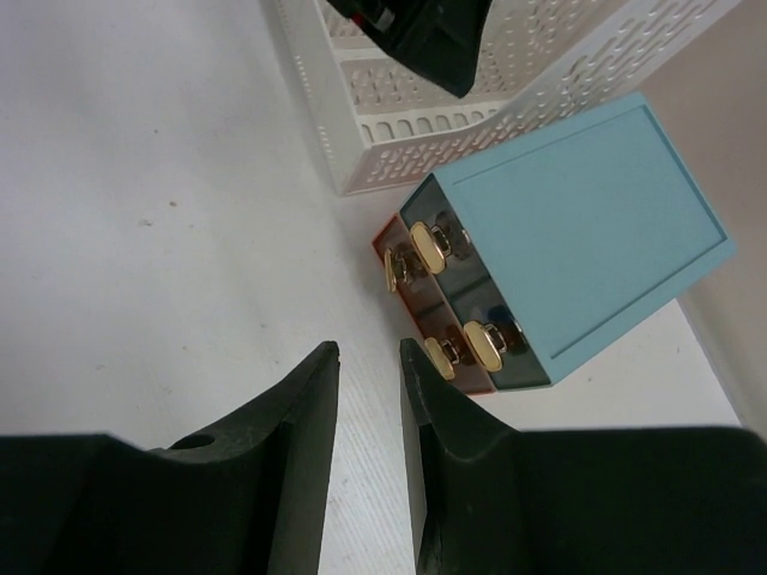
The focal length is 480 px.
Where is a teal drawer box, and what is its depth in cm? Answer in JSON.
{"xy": [536, 246], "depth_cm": 32.7}
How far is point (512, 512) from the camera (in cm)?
3.4
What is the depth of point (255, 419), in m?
0.087
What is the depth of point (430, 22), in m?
0.213
